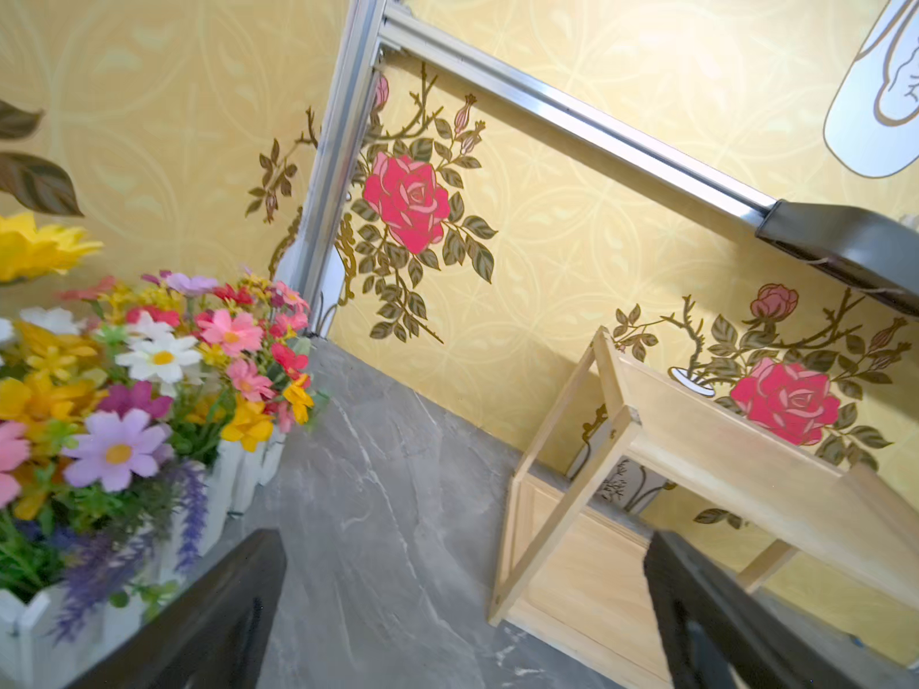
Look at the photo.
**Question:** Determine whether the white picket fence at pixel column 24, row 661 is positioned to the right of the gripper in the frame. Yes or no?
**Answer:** No.

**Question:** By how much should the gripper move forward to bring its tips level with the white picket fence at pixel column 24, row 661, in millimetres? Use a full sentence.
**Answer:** Looking down the gripper's axis, the fingertips are behind the white picket fence at pixel column 24, row 661 by 23 millimetres.

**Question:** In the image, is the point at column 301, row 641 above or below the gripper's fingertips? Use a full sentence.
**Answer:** In the image, the point at column 301, row 641 is below the gripper's fingertips.

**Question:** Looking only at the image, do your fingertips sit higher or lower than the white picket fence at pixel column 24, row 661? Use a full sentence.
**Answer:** The fingertips are higher in the image.

